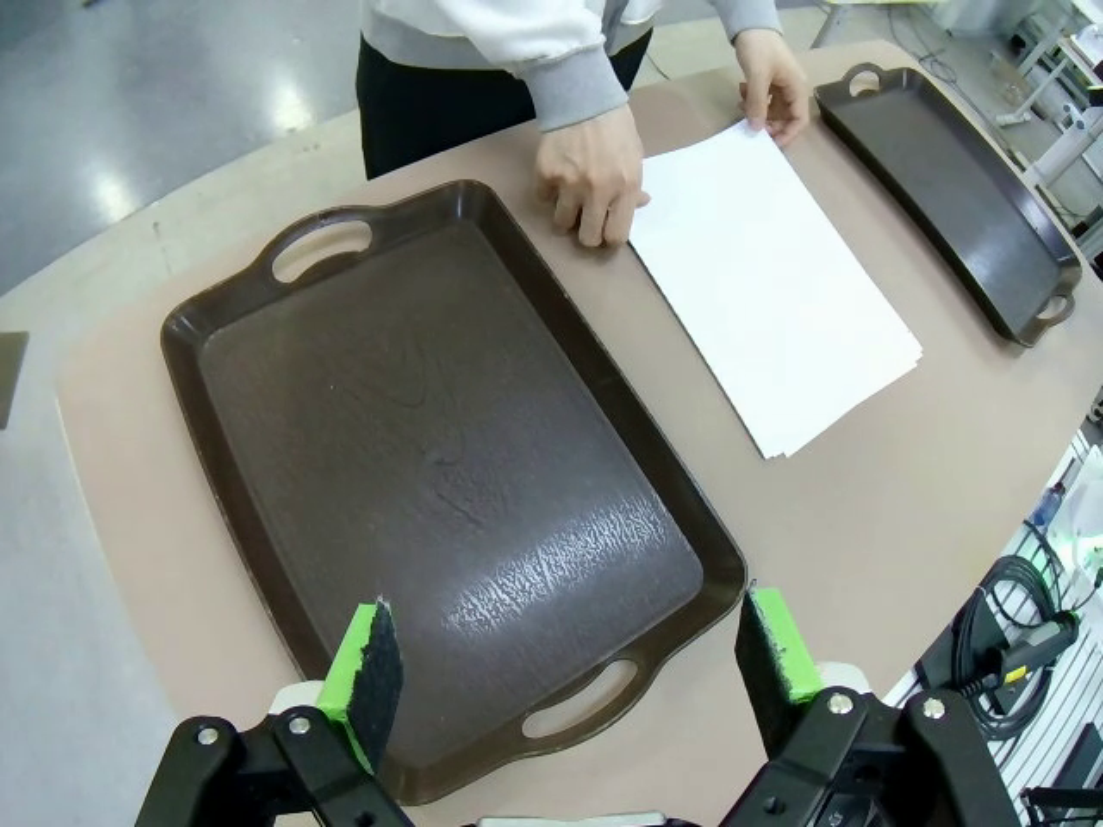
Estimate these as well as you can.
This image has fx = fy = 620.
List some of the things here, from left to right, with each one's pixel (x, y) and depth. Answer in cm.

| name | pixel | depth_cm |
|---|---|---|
| brown plastic tray | [404, 402] | 43.3 |
| brown plastic tray | [990, 228] | 62.2 |
| coiled black cable | [1019, 572] | 62.2 |

